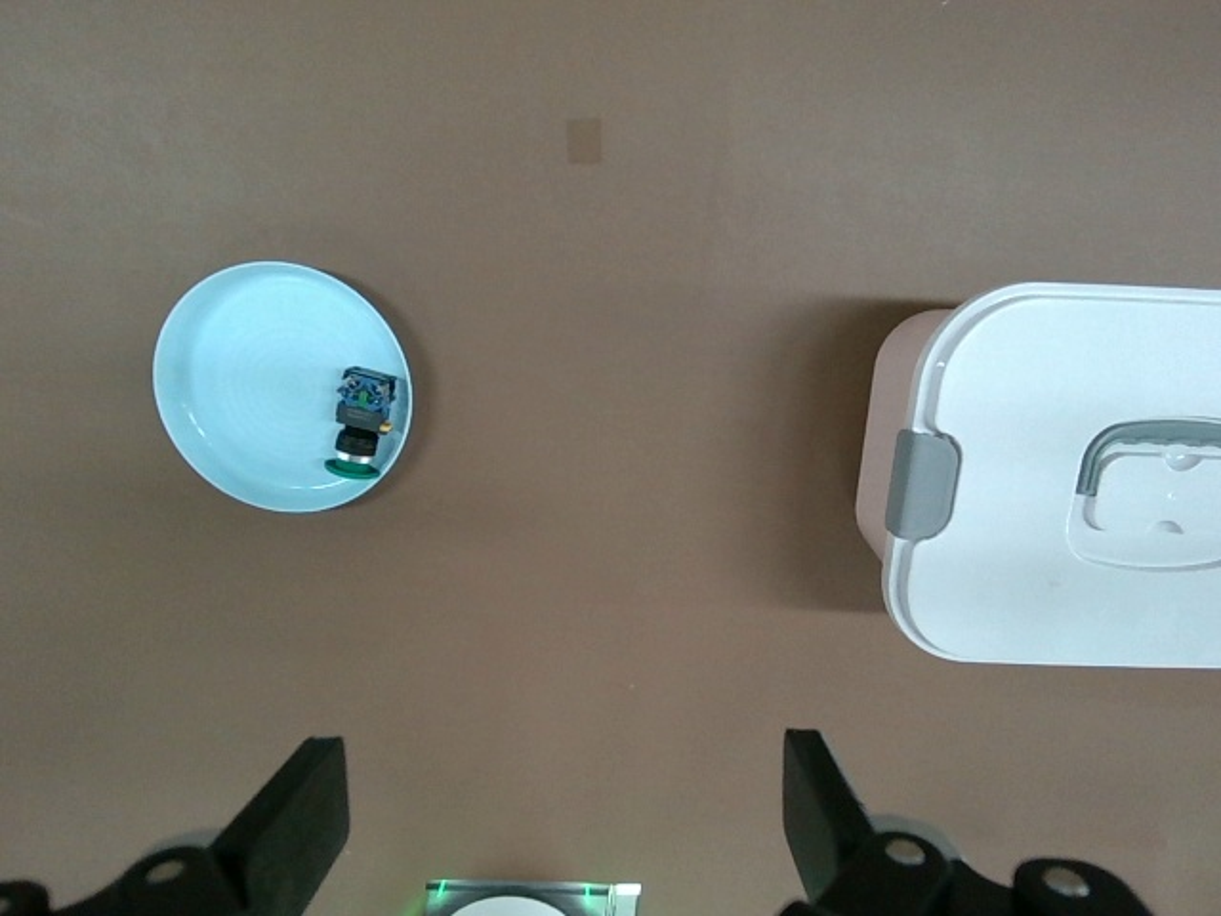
> To push the light blue plate located at column 239, row 411 off the farther of the photo's left and right edges, which side of it do I poke, left or right?
Left.
> Trimming one side off the image so that the light blue plate located at column 239, row 411 is cut out, which side goes, the left or right?
Left.
> For a narrow frame that holds only half the photo, right or left, which half should go in so the white lidded box located at column 1031, row 382 is excluded?
Left.
